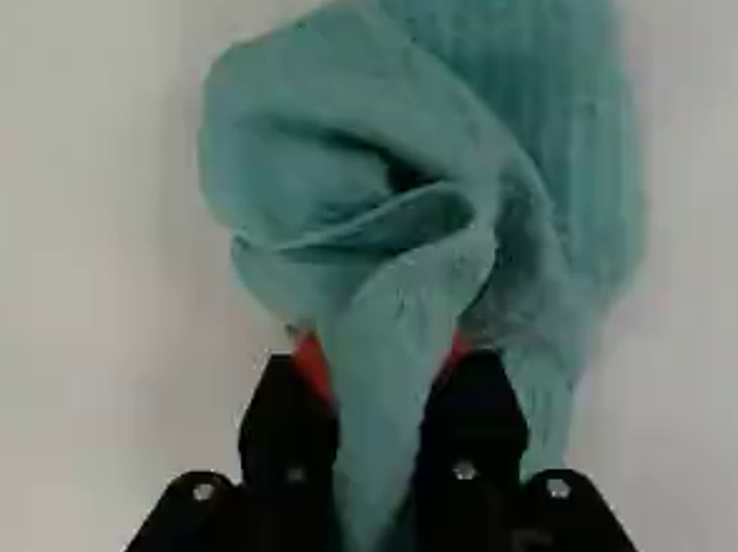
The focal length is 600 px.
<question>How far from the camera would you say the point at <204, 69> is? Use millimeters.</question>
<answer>203 millimeters</answer>
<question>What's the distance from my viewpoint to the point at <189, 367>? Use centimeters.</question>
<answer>22.8 centimeters</answer>
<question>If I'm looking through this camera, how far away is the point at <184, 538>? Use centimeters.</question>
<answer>11.8 centimeters</answer>
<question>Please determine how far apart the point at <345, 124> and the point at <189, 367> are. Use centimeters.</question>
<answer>11.8 centimeters</answer>
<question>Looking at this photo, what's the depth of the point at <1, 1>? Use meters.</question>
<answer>0.204 meters</answer>
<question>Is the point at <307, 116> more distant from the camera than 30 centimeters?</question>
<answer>No</answer>
